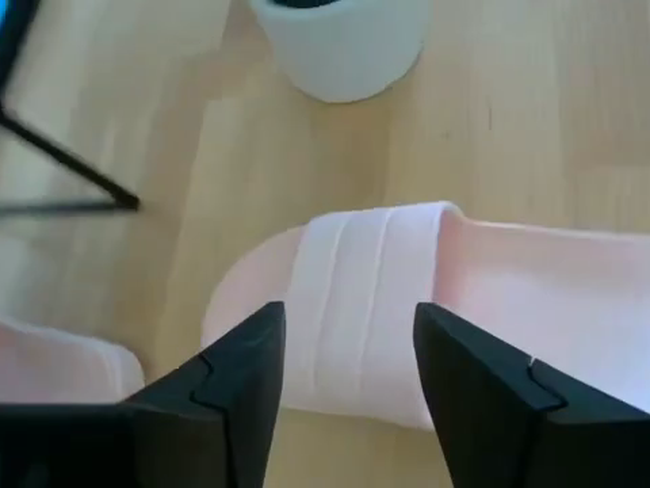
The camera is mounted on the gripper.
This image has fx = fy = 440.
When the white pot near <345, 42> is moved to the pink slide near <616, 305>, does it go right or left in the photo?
Right.
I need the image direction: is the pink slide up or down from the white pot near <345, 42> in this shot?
Down.
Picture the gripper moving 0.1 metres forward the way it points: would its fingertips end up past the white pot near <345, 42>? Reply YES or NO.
NO.
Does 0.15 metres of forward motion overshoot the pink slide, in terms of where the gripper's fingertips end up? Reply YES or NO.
YES.
